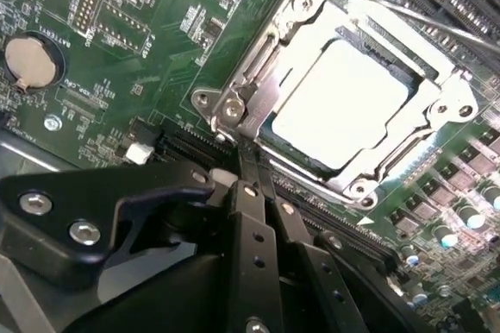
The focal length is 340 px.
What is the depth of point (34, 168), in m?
0.156
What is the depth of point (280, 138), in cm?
14.9
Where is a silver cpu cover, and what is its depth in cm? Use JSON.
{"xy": [353, 112], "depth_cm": 13.6}
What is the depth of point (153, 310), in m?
0.066
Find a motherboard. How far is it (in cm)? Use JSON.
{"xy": [108, 66], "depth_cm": 14.0}
